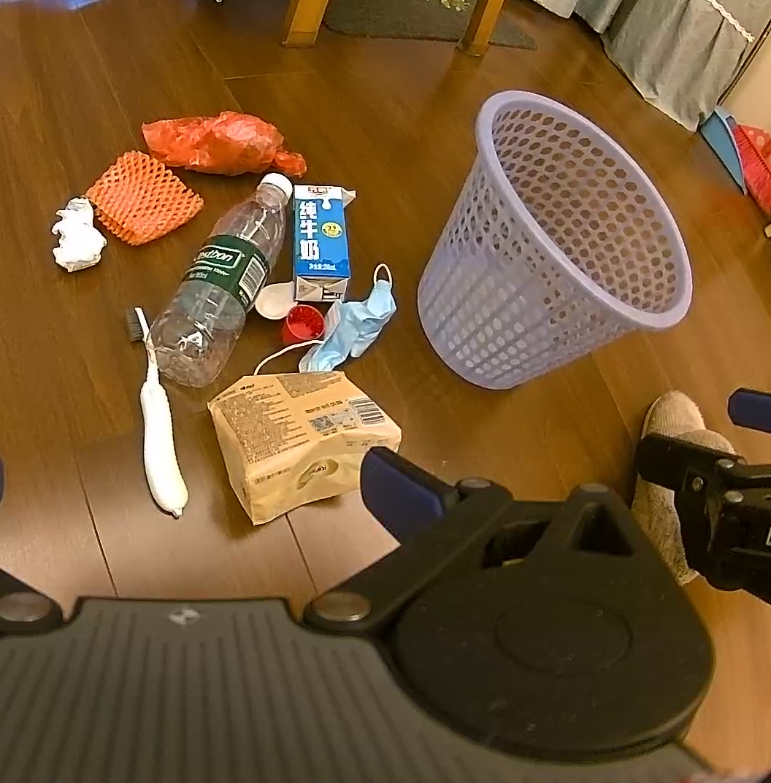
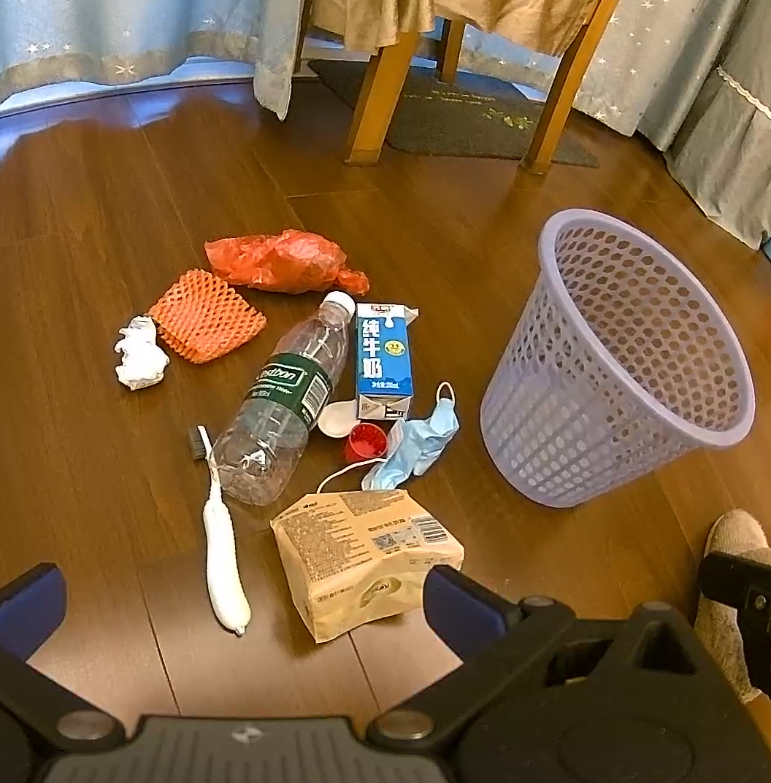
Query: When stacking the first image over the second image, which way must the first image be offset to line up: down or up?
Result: down
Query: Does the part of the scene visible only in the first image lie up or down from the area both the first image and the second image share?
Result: down
